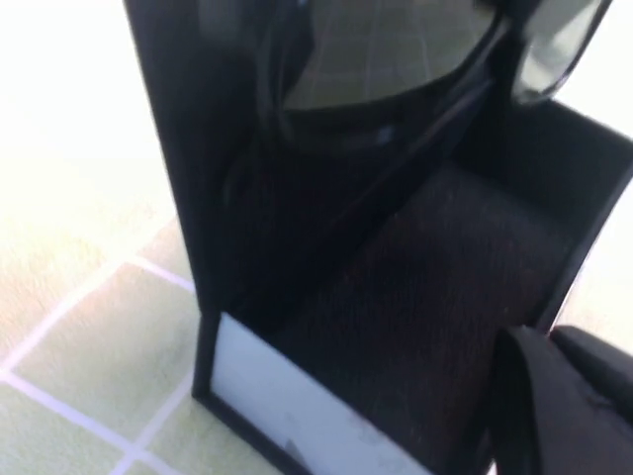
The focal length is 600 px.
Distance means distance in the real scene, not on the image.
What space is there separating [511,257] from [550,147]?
4.3cm

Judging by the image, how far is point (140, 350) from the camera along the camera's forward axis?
0.162 m

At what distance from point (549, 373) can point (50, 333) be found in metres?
0.129

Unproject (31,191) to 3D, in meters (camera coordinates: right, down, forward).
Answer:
(-0.089, -0.019, 0.190)

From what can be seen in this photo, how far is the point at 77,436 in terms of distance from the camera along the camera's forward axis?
0.144 metres

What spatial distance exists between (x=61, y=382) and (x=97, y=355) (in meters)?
0.011

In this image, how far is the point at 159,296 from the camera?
0.574ft

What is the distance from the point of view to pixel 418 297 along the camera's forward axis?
18.2cm

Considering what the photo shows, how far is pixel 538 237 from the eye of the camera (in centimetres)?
21.0

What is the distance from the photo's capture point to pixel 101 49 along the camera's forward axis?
9.79 inches

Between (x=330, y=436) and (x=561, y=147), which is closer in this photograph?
(x=330, y=436)

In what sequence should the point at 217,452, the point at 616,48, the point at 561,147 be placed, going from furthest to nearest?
the point at 616,48 → the point at 561,147 → the point at 217,452

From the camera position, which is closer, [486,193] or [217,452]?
[217,452]

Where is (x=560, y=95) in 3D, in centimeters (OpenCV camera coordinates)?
(12.6, -7.9, 30.8)

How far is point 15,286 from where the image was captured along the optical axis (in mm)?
167

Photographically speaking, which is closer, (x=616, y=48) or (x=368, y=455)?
(x=368, y=455)

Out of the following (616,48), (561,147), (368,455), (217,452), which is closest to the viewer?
(368,455)

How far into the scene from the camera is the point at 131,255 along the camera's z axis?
182 millimetres

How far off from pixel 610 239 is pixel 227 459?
0.177 meters

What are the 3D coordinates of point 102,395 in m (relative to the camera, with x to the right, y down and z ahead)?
(-0.053, 0.036, 0.152)

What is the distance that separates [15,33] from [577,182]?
224mm

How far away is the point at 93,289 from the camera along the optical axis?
0.171m

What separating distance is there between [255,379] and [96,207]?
8.9 cm
